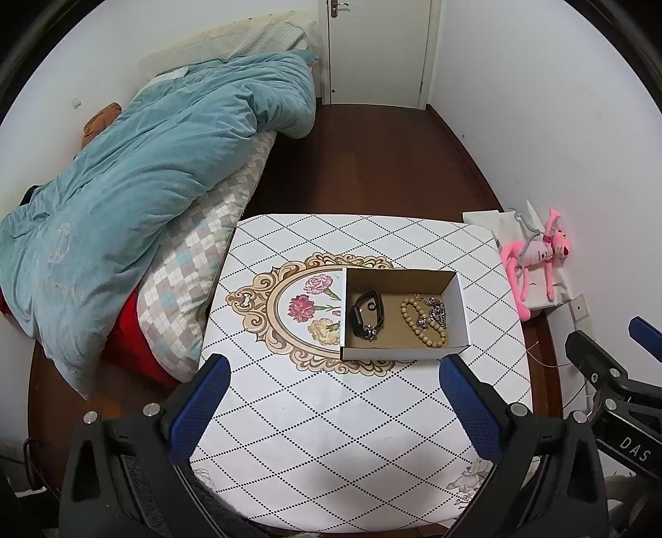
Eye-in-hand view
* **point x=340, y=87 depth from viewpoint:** 1.686 m
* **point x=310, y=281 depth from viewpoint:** 0.435 m
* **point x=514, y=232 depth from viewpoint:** 0.795 m
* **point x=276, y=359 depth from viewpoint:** 0.366 m
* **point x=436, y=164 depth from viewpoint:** 1.359 m
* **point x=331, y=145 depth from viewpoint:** 1.448 m
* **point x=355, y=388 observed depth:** 0.343 m
